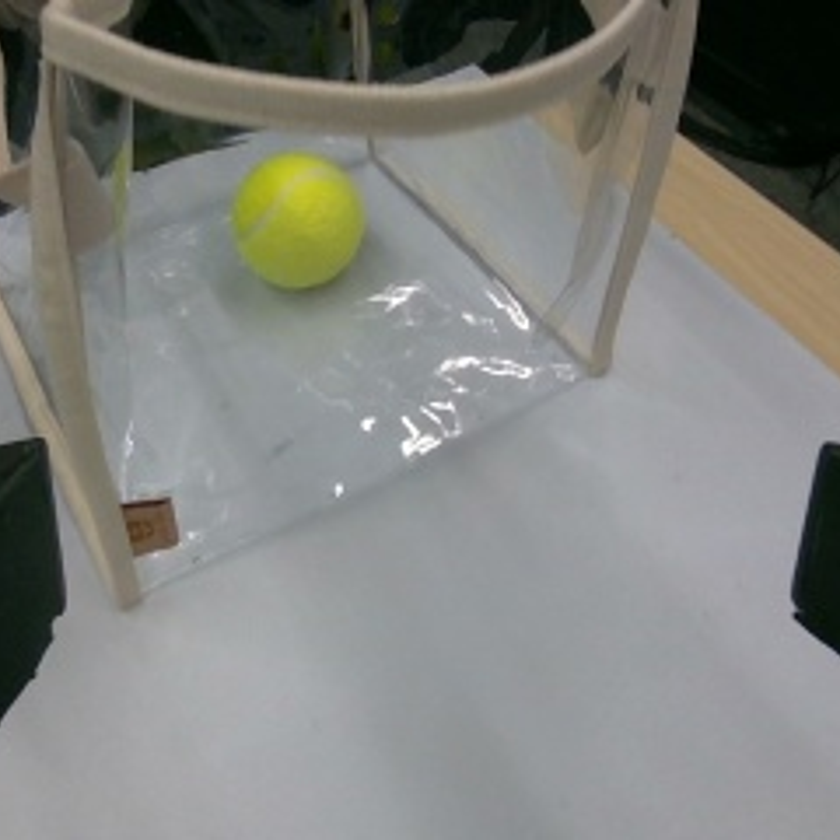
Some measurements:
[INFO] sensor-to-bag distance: 36.4 cm
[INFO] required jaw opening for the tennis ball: 6.4 cm
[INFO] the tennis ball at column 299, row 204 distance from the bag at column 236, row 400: 9.7 cm
